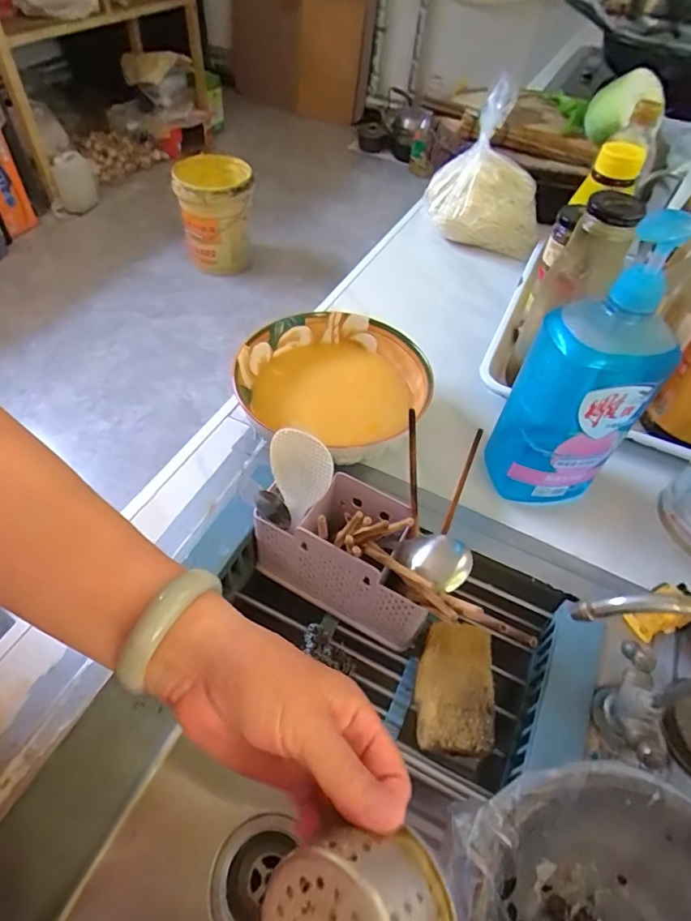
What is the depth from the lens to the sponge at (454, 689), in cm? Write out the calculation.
Edges: (455, 622), (455, 756)
Real size across the line of sight ≈ 12.2 cm
Size in the image = 756 - 622 = 134 px
Focal length ≈ 510 px
Distance from the camera = focal length · real size / size in the image = 510 · 12.2 / 134 = 46.4 cm
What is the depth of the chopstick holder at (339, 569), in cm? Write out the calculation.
Edges: (254, 515), (427, 615)
Real size across the line of sight ≈ 19.5 cm
Size in the image = √((427 - 254)² + (615 - 515)²) = 200 px
Distance from the camera = focal length · real size / size in the image = 510 · 19.5 / 200 = 49.7 cm
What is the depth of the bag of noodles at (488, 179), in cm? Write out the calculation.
Edges: (503, 74), (513, 259)
Real size across the line of sight ≈ 29.8 cm
Size in the image = √((513 - 503)² + (259 - 74)²) = 185 px
Distance from the camera = focal length · real size / size in the image = 510 · 29.8 / 185 = 82.2 cm
